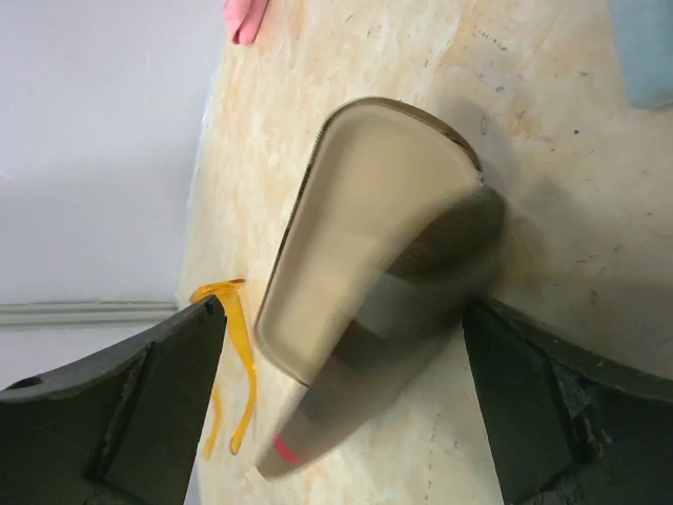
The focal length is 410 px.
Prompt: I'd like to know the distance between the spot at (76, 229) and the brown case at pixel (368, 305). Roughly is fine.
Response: 69 cm

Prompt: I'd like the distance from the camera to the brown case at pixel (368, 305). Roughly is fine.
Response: 10 cm

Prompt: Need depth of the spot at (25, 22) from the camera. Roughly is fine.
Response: 46 cm

